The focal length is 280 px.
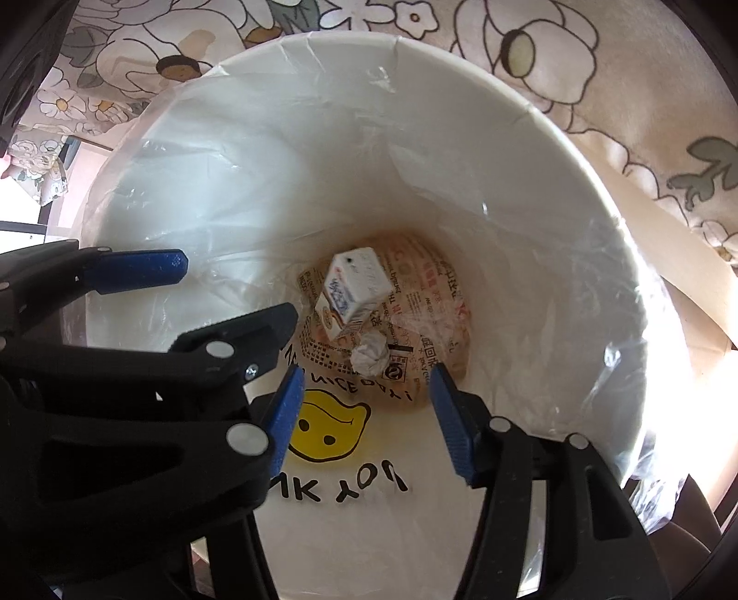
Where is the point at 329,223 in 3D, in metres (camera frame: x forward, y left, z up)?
(0.243, 0.033, 0.070)

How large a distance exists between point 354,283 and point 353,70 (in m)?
0.17

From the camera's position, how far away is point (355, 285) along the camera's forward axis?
0.23 metres

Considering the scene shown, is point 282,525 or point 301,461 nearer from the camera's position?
point 282,525

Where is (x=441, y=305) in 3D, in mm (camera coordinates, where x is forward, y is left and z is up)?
(312, -85, -3)

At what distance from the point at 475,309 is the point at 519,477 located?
0.22 meters

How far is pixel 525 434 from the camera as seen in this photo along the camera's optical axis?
6.6 centimetres

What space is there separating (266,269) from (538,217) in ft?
0.73

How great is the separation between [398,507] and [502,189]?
171mm

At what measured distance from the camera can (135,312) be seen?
0.13 metres

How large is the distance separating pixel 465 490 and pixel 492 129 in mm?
166

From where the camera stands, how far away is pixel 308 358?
0.30 metres

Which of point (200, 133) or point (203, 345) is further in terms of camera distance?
point (200, 133)

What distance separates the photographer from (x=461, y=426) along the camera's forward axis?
77 mm

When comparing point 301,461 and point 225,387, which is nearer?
point 225,387

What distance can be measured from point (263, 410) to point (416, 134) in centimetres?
10.9

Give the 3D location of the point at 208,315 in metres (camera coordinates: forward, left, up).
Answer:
(0.188, 0.118, -0.009)

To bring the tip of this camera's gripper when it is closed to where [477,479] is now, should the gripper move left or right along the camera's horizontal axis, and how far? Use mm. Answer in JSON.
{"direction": "right", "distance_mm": 30}

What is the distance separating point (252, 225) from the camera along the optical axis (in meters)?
0.18

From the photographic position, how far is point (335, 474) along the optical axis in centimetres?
18.5

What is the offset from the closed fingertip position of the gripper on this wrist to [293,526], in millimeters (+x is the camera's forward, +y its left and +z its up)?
(2, 46, -104)

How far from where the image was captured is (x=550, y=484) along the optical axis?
0.06 meters

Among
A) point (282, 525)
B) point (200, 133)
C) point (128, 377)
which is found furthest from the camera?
point (282, 525)

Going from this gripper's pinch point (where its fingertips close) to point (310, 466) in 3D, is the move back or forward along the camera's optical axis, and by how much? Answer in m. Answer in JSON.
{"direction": "forward", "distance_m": 0.060}

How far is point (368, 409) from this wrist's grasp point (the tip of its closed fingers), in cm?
15.2

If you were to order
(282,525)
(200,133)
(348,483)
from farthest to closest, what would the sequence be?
(348,483)
(282,525)
(200,133)

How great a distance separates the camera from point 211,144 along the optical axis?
0.11 meters
